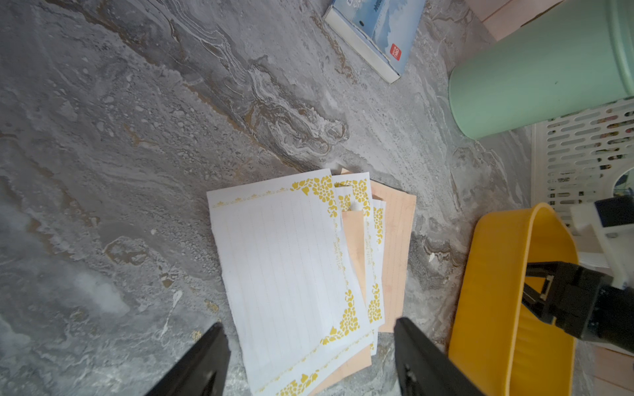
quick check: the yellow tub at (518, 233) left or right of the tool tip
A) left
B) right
B) right
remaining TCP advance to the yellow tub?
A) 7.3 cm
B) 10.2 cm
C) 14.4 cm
C) 14.4 cm
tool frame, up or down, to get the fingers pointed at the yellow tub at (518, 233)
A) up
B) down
B) down
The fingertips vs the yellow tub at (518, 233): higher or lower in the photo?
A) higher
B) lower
B) lower
